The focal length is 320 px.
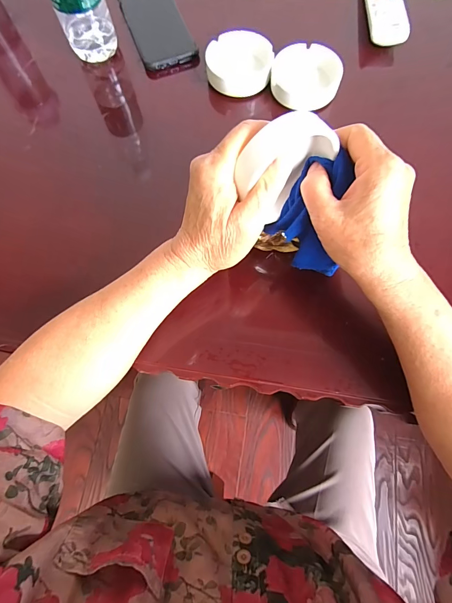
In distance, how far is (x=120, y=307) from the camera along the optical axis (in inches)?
10.37

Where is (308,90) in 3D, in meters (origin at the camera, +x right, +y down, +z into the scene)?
(0.104, -0.265, 0.401)

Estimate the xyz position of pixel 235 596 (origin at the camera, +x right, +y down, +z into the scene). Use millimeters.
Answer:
(7, 230, 249)

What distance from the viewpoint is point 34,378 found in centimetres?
25.5

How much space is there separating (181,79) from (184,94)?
0.024 m

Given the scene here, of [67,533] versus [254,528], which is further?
[254,528]

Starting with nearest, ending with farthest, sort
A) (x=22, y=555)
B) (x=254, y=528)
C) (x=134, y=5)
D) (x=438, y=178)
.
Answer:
(x=22, y=555) < (x=254, y=528) < (x=438, y=178) < (x=134, y=5)

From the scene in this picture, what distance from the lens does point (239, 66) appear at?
1.318ft

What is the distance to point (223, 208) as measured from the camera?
0.229 metres

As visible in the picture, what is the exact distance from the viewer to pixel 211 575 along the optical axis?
253 mm

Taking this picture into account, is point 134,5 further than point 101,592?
Yes

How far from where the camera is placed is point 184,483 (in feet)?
1.731

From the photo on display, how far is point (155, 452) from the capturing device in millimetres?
531

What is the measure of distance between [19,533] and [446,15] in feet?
2.444

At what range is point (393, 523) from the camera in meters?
0.903

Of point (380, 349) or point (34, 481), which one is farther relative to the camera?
point (380, 349)

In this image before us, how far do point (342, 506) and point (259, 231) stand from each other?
469mm

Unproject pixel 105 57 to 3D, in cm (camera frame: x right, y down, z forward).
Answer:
(-16.7, -33.6, 44.0)

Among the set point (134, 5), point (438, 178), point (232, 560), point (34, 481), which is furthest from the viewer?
point (134, 5)

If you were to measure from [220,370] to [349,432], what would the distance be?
13.69 inches

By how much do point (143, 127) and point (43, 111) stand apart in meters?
0.246

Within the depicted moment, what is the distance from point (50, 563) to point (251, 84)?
51.1 centimetres

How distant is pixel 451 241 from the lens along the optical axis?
35.0cm
